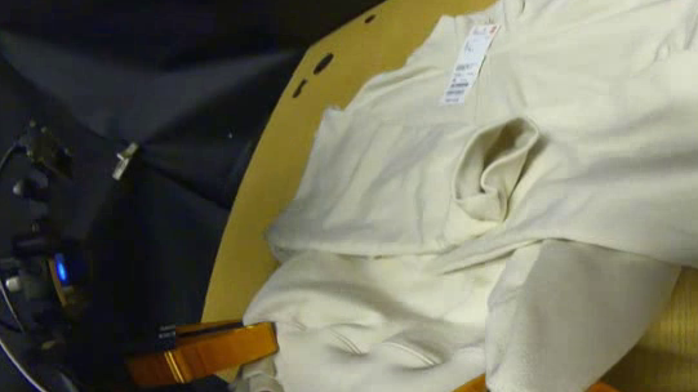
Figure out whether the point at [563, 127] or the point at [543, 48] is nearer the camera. the point at [563, 127]
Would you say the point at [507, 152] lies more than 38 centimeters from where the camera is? nope
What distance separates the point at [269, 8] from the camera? 72.6 centimeters
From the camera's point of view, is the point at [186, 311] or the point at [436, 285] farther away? the point at [186, 311]
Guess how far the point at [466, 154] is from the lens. 26.5 centimeters
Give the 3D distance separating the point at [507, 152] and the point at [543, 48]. 16.0 centimeters
